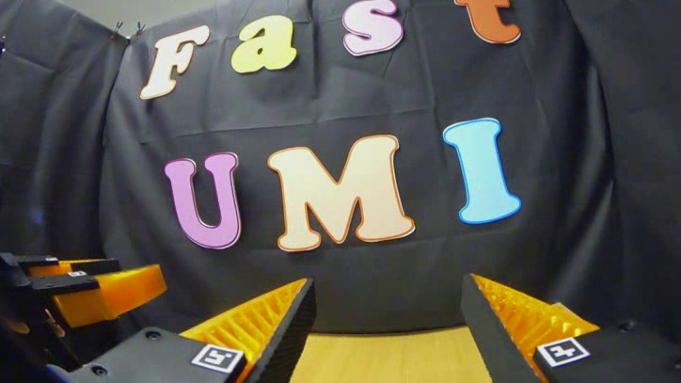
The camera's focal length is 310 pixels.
* **depth of pixel (156, 40) (cm):** 89.6
* **camera range to pixel (620, 33) (cm):** 46.1
* **camera range to pixel (633, 183) (cm):** 55.6
* **camera-to-pixel (404, 6) distance (cm):** 73.8
